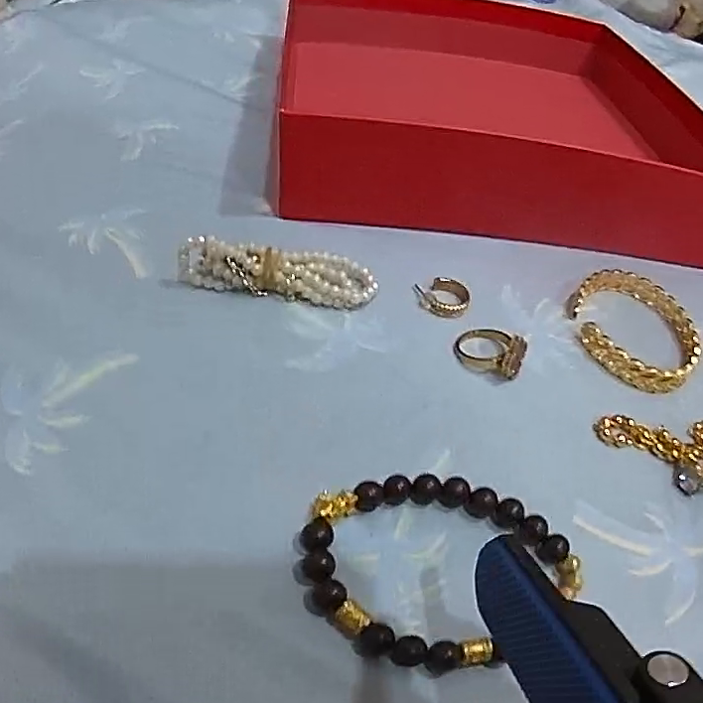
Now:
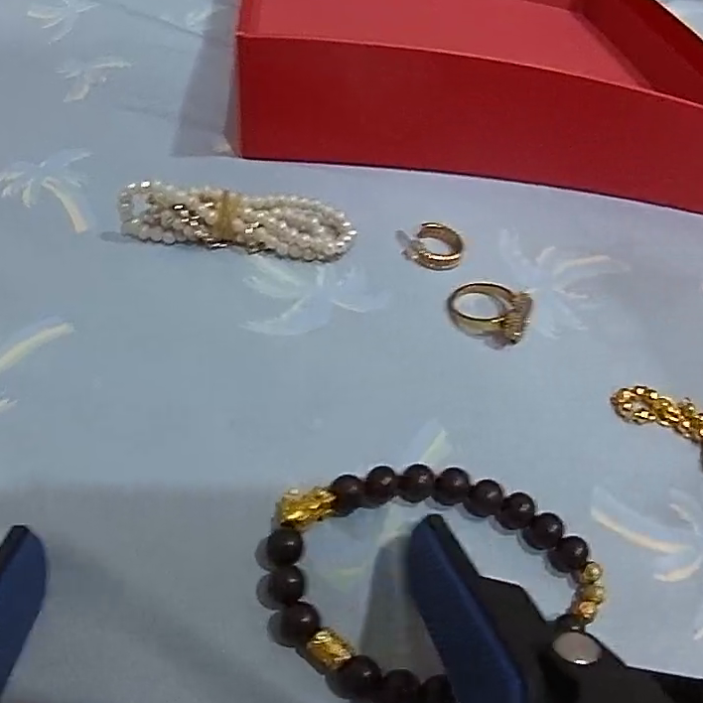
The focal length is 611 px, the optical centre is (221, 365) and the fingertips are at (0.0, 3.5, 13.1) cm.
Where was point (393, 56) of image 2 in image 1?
[415, 132]
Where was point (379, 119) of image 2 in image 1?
[399, 187]
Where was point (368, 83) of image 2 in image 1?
[392, 156]
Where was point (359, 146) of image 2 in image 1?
[382, 210]
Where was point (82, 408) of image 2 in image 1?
[147, 425]
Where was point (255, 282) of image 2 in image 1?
[292, 325]
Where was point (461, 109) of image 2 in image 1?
[470, 180]
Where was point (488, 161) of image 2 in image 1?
[494, 223]
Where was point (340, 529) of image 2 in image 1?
[363, 524]
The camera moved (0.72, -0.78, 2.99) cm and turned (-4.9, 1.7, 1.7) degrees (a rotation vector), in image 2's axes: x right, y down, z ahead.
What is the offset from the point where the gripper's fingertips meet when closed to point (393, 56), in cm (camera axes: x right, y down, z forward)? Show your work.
Match in image 1: (415, 132)
Lens distortion: too large to triangulate
Depth: about 16.9 cm
Right of the camera: about 5.4 cm
Down from the camera: about -9.7 cm
From the fingertips = (right, down, depth) - fingertips = (5.4, -9.7, 16.9) - (0.0, 3.5, 13.1) = (5.4, -13.2, 3.8) cm
Between the fingers? no
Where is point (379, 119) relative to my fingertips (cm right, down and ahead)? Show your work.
Match in image 1: (399, 187)
Lens distortion: too large to triangulate
Depth: about 19.0 cm
Right of the camera: about 5.3 cm
Down from the camera: about -8.3 cm
From the fingertips = (right, down, depth) - fingertips = (5.3, -8.3, 19.0) - (0.0, 3.5, 13.1) = (5.3, -11.8, 5.9) cm
Between the fingers? no
